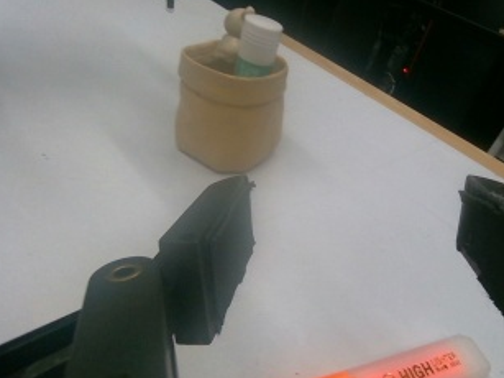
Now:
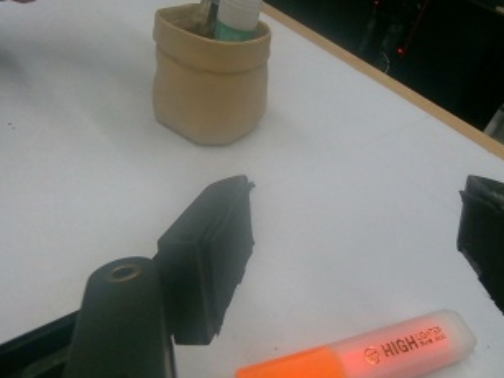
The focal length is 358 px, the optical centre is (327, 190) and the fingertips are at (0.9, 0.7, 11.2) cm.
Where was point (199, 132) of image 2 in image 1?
[218, 160]
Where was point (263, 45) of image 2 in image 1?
[280, 79]
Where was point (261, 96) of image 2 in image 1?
[277, 126]
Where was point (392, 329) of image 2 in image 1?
[408, 355]
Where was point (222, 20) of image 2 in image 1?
[242, 56]
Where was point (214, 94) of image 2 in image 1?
[233, 126]
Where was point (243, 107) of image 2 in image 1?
[260, 137]
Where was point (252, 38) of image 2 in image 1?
[270, 73]
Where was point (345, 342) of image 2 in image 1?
[364, 368]
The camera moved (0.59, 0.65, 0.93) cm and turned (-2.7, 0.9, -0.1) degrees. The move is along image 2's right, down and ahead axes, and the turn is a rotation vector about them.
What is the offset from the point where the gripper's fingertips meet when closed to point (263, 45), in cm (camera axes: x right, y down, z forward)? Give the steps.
Same point in image 1: (280, 79)
Lens distortion: small
Without the rotation = (280, 79) rotated by (2.7, -0.9, 0.1) degrees = (274, 60)
Parallax in y = 60 − 45 = 15 px
Pixels from centre = 60 − 190 = -130 px
Depth = (focal length × move down − pixels from centre × move ahead) ÷ parallax = (358 × 0.65 − (-130) × 0.93) ÷ 15 = (232.7 − (-120.9)) ÷ 15 = 353.6 ÷ 15 = 23.6 cm
Right of the camera = (x − centre x) × depth ÷ focal length = (263 − 327) × 23.6 ÷ 358 = -4.2 cm
Down from the camera = (y − centre y) × depth ÷ focal length = (45 − 190) × 23.6 ÷ 358 = -9.6 cm
Offset = (right, down, depth) − fingertips = (-4.2, -9.6, 23.6) − (0.9, 0.7, 11.2) = (-5.1, -10.3, 12.4) cm
Would closing now pinch that exact spot? no
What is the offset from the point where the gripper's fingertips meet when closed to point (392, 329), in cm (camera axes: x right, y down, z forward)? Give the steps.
Same point in image 1: (408, 355)
Lens distortion: small
Without the rotation = (408, 355) rotated by (2.7, -0.9, 0.1) degrees = (400, 335)
Parallax in x = 400 − 392 = 8 px, too small to triangulate
Depth ≈ 17.1 cm
Right of the camera = (x − centre x) × depth ÷ focal length = (392 − 327) × 17.1 ÷ 358 = 3.1 cm
Down from the camera = (y − centre y) × depth ÷ focal length = (329 − 190) × 17.1 ÷ 358 = 6.6 cm
Offset = (right, down, depth) − fingertips = (3.1, 6.6, 17.1) − (0.9, 0.7, 11.2) = (2.2, 5.9, 5.9) cm
Would closing now pinch that exact spot? no
